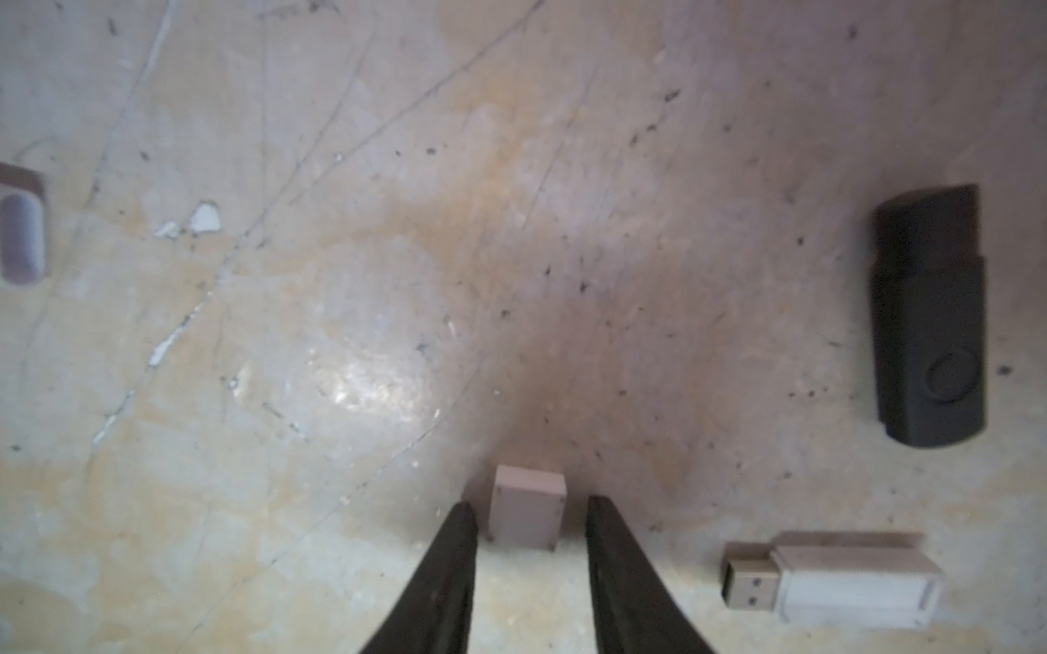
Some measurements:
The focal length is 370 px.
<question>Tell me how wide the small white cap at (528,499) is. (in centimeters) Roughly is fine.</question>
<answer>2 cm</answer>
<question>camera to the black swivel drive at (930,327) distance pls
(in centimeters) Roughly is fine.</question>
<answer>8 cm</answer>
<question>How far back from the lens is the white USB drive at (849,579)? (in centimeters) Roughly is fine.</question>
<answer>10 cm</answer>
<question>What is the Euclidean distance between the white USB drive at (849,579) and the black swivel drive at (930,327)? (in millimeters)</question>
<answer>64 mm</answer>
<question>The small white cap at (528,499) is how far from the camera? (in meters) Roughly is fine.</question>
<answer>0.09 m</answer>
